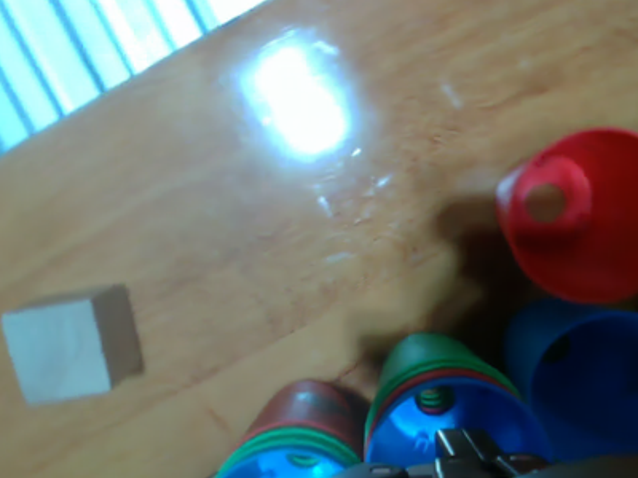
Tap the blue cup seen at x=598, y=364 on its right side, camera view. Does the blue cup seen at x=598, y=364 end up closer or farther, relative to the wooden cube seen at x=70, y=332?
closer
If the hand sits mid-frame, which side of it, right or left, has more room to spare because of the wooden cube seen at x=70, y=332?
right
